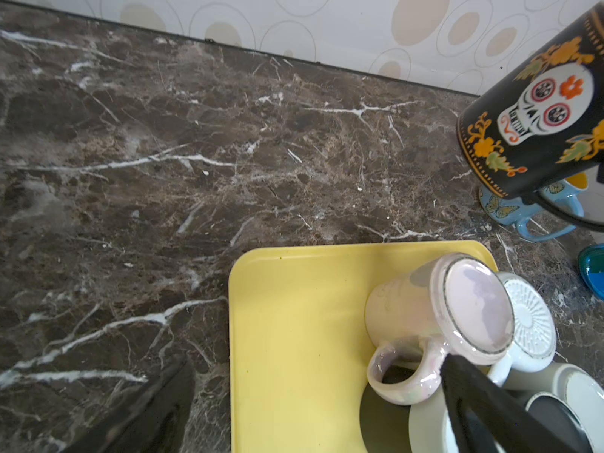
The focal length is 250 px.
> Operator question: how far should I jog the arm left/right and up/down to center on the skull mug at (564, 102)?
Move 5.5 inches to the right and 3.2 inches up to align with the skull mug at (564, 102).
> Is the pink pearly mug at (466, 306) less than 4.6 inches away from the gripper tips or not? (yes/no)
No.
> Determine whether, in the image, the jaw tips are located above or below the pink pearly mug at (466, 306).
In the image, the jaw tips are below the pink pearly mug at (466, 306).
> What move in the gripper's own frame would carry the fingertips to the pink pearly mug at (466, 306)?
Using the gripper's own axes, the move from the fingertips to the pink pearly mug at (466, 306) is 4.7 inches to the right, 2.1 inches down and 3.6 inches forward.
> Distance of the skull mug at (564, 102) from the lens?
Depth: 5.6 inches.
